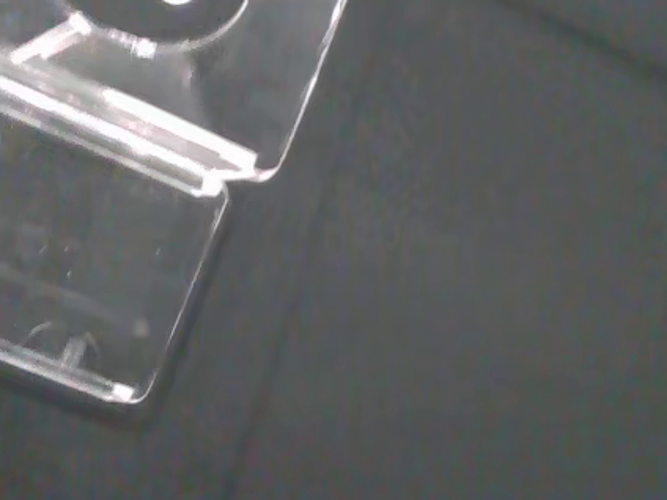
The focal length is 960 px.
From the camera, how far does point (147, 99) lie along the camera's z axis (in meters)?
0.201

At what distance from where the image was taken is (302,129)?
1.399 feet

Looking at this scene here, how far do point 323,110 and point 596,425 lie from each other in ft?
0.604

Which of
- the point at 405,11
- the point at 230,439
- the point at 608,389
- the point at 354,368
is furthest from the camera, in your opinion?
the point at 405,11

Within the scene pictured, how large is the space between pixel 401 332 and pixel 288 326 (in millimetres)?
50

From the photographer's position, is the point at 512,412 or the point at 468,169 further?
the point at 468,169

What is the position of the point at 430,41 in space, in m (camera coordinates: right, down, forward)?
(0.047, -0.102, 0.467)

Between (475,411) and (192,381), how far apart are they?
12.0cm

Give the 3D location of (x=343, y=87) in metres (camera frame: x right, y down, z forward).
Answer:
(0.005, -0.075, 0.441)

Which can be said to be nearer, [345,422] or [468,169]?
[345,422]

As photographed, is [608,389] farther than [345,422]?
Yes

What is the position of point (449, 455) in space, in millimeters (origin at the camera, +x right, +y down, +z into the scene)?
(47, 84, 395)

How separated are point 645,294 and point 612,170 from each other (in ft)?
0.211

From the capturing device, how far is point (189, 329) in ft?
1.241

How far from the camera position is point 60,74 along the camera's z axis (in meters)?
0.197

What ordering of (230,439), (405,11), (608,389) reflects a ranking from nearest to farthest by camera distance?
(230,439) < (608,389) < (405,11)

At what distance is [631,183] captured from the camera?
476 millimetres

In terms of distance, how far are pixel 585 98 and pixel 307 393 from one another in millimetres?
218

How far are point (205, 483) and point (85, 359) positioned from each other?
0.211ft

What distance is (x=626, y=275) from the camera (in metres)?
0.455

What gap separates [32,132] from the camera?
38.4 centimetres

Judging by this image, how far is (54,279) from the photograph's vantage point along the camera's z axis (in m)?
0.367

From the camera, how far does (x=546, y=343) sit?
1.405ft
